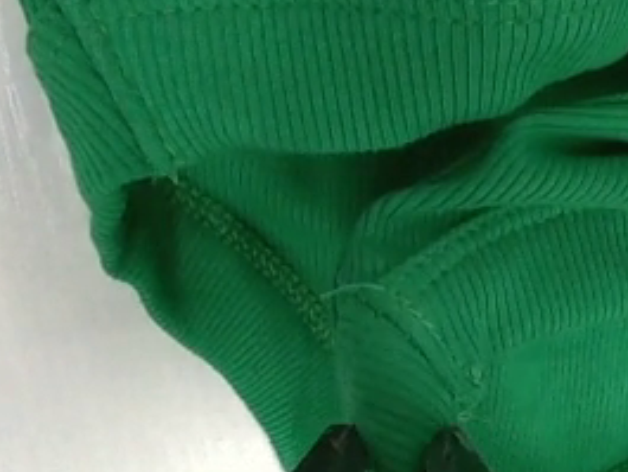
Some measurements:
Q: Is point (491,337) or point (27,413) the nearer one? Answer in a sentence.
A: Point (491,337) is the nearer one.
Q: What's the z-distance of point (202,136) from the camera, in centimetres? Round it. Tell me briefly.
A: About 13 centimeters.
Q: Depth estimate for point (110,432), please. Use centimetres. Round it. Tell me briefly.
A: About 18 centimeters from the camera.
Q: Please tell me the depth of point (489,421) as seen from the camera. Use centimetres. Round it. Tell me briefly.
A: 17 centimeters.
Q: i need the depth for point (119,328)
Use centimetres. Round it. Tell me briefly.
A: 17 centimeters or so.
